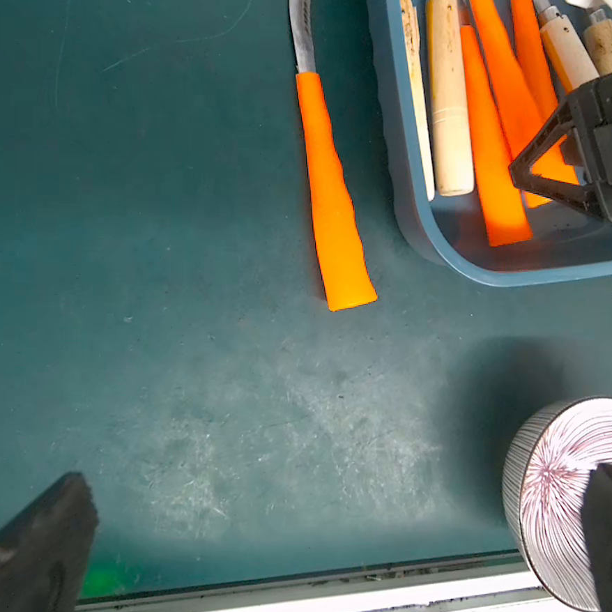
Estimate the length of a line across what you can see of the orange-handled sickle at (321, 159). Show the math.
Physical size ≈ 14.4 cm
Edge pixels: (302, 73), (354, 306)
Apparent size = √((354 − 302)² + (306 − 73)²) = 239 px
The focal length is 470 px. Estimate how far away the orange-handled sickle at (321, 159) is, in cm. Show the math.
Distance from the camera = focal length × physical size / apparent size = 470 × 14.4 / 239 = 28.3 cm
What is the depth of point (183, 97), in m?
0.292
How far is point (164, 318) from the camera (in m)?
0.280
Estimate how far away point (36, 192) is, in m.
0.270
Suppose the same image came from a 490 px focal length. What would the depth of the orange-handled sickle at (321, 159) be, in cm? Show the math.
Distance from the camera = focal length × physical size / apparent size = 490 × 14.4 / 239 = 29.5 cm
